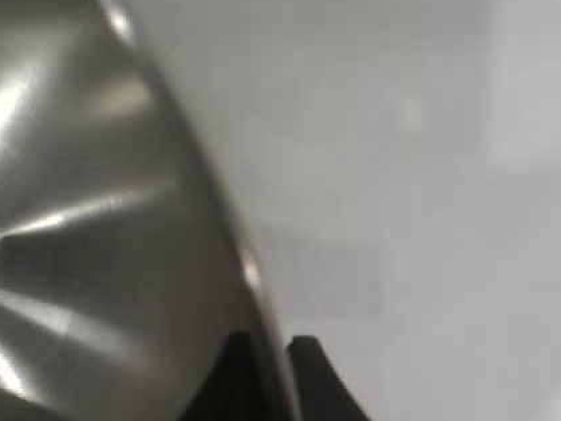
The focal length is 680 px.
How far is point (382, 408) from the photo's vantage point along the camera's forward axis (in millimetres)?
211

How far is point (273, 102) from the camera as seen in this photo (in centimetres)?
19.7

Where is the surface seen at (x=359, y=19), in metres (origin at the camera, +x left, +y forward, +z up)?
(-0.021, 0.188, 0.052)

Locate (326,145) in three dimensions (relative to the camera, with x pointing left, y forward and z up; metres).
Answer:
(-0.013, 0.197, 0.019)

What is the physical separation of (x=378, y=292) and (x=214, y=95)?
0.076m

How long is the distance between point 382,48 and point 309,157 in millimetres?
36

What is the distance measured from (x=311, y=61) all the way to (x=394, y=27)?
24mm

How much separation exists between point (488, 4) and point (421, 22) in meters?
0.018

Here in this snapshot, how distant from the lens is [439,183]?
193 millimetres

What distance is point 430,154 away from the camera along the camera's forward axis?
0.630 ft

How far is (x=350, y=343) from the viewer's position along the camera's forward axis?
0.209 m

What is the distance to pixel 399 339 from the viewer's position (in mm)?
205

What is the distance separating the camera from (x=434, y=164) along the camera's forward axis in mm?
193

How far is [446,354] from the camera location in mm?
203

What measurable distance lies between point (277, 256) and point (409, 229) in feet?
0.132

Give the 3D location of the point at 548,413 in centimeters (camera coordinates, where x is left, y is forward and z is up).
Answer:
(-7.8, 20.1, -5.9)

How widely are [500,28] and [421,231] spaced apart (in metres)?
0.059

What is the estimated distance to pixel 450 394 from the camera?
20.6cm
